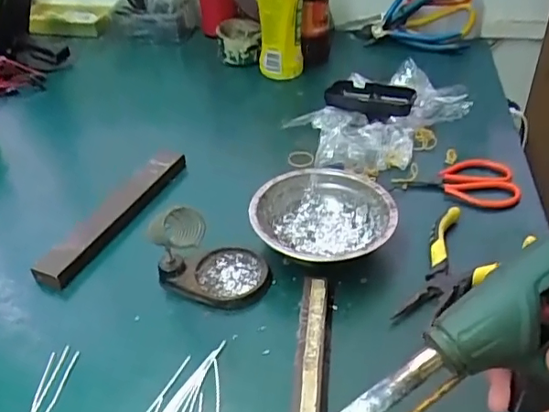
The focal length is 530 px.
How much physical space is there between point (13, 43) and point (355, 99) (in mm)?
531

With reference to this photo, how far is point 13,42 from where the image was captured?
0.78 meters

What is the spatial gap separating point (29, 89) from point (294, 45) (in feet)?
1.22

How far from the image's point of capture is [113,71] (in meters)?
0.80

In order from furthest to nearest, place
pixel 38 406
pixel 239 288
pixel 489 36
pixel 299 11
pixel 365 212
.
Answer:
pixel 489 36, pixel 299 11, pixel 365 212, pixel 239 288, pixel 38 406

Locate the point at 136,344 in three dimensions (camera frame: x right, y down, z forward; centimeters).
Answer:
(-10.8, 10.8, 41.2)

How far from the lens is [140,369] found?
398 millimetres

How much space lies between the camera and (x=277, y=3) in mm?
595

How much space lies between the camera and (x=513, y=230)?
20.35 inches

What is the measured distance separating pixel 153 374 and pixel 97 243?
0.500 feet

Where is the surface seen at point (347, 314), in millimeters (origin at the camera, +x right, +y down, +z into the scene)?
(59, 87, 425)

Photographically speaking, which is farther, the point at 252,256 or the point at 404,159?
the point at 404,159

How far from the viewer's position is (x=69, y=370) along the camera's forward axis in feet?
1.29

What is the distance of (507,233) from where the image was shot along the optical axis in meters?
0.52

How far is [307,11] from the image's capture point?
24.58 inches

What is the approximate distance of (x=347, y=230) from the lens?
469 mm

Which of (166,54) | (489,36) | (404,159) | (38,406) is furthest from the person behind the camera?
(166,54)

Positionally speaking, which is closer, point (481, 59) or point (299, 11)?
point (299, 11)

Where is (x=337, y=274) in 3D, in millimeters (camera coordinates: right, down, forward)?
(54, 58, 451)

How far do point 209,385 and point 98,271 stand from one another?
0.536 ft

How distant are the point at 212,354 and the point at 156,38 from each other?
554mm

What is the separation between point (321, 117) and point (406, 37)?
0.18 m

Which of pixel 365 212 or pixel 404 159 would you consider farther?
pixel 404 159
